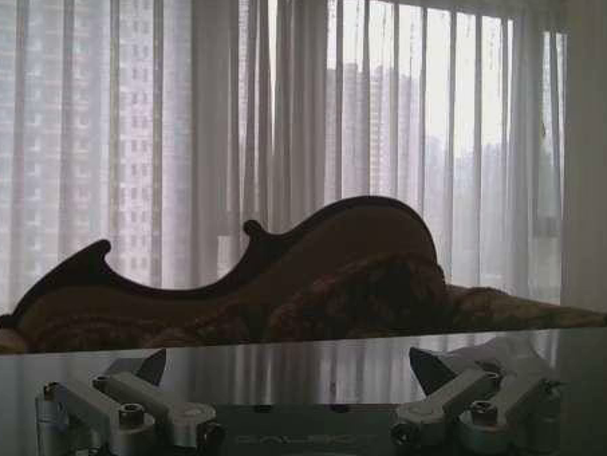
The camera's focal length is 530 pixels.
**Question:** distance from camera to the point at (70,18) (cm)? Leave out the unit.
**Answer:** 230

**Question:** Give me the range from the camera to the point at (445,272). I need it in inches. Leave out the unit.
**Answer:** 117

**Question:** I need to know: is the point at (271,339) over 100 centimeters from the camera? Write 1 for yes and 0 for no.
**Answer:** 1

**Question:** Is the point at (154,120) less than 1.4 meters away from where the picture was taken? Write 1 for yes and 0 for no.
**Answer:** 0

